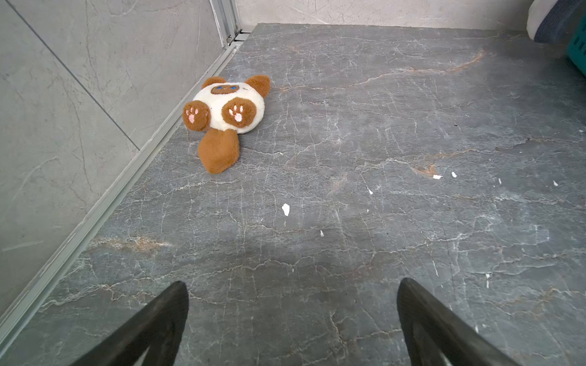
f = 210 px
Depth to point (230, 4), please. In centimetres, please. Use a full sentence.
Measured from the camera, point (230, 4) is 39.6 centimetres away.
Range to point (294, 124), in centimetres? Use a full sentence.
The range from the camera to point (294, 124) is 23.3 centimetres.
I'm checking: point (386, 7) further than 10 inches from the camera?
yes
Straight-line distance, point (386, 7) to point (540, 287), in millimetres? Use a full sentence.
The vector from point (386, 7) to point (540, 287) has a length of 393 millimetres.
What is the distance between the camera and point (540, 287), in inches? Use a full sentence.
The range from the camera to point (540, 287) is 5.3 inches.
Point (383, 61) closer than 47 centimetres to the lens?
yes
